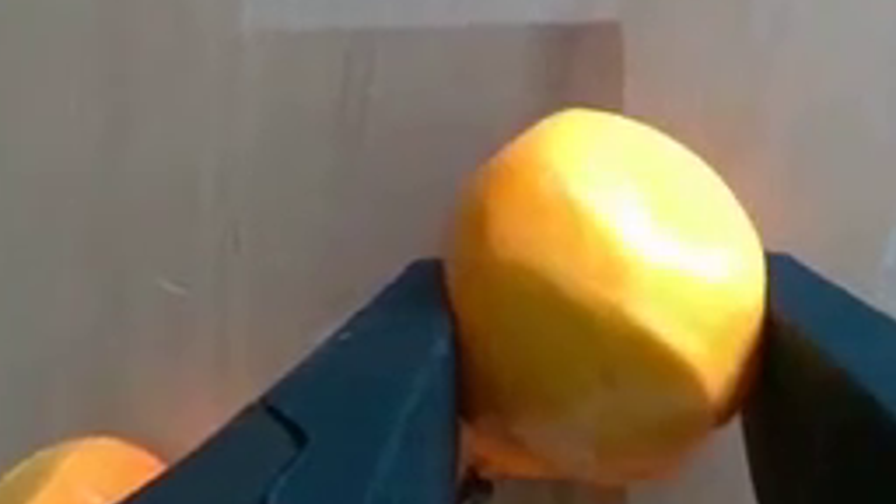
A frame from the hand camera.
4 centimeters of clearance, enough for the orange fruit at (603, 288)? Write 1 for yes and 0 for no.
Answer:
1
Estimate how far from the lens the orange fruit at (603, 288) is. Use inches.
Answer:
3.5 inches
